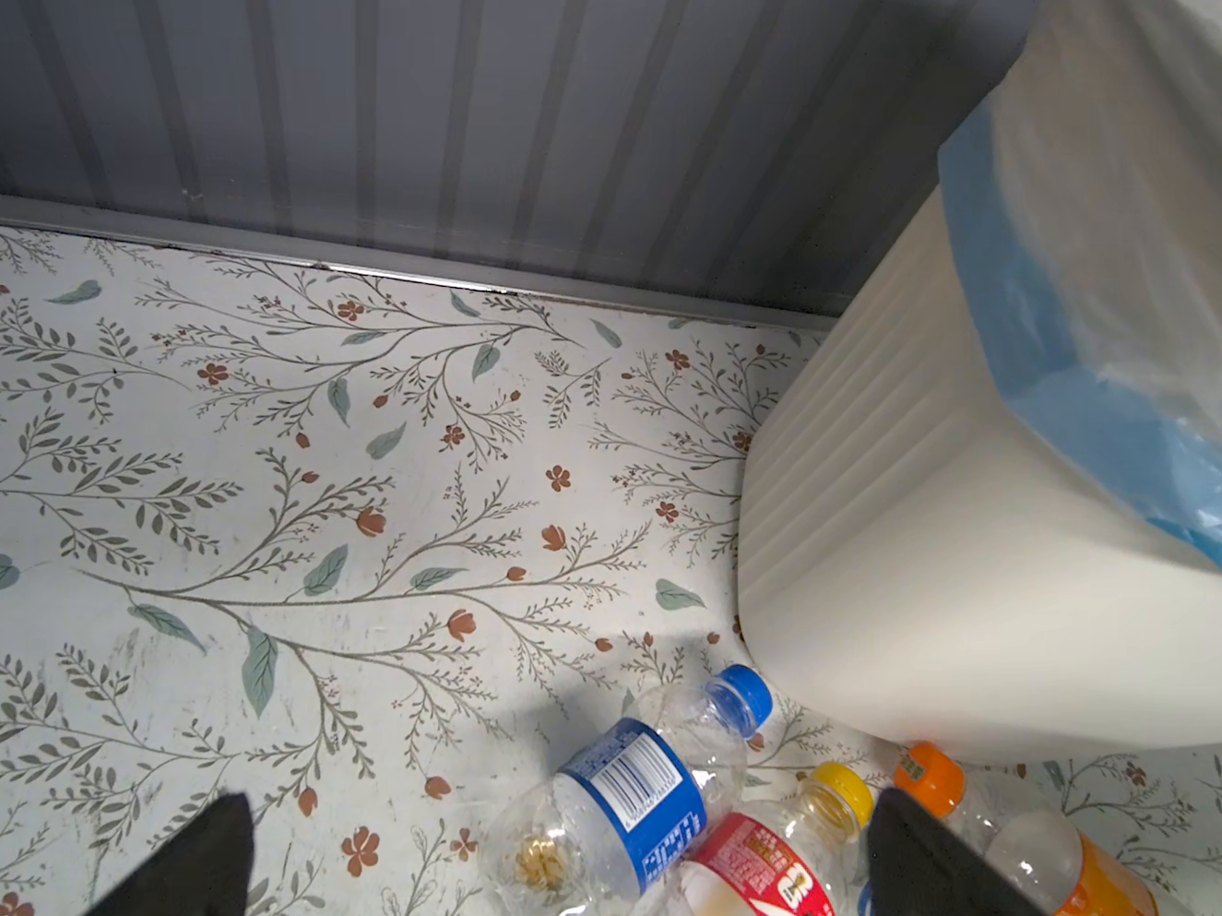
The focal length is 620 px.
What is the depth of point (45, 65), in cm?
35.1
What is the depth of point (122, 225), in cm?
41.4
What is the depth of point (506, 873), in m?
0.28
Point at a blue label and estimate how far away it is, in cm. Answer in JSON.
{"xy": [627, 769], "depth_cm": 26.5}
